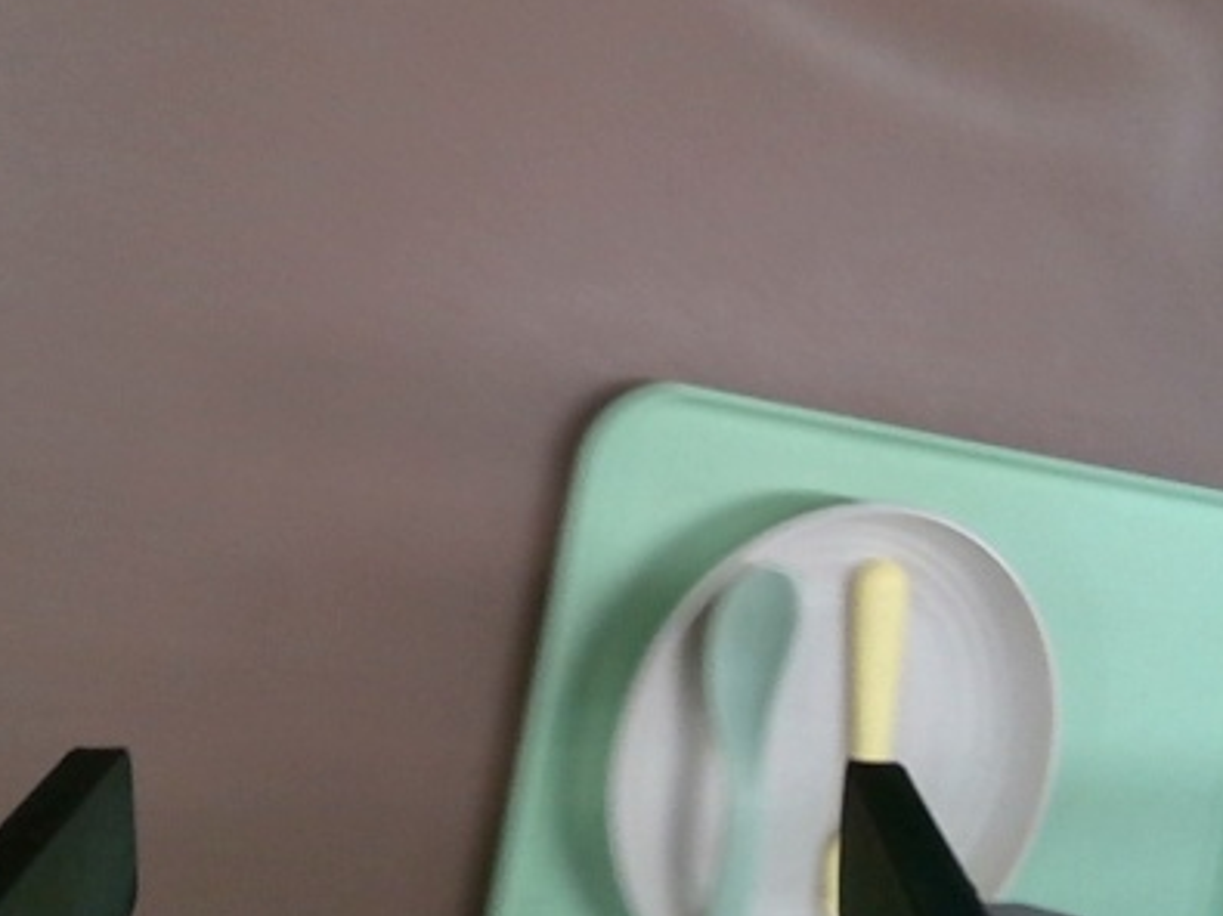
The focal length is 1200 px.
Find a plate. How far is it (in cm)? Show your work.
Pixel: (976, 682)
Endpoints: (626, 905), (1025, 601)
Apparent size = sqrt((1025 - 626)^2 + (905 - 601)^2) = 502 px
Real size: about 19.4 cm
Depth = focal length * real size / apparent size = 1200 * 19.4 / 502 = 46.4 cm
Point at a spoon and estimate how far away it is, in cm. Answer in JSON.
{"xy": [750, 623], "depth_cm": 43.6}
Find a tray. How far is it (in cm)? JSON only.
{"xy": [1168, 589], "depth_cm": 52.4}
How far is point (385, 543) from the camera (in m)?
0.407
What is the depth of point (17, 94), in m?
0.357
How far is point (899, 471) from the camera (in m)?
0.471
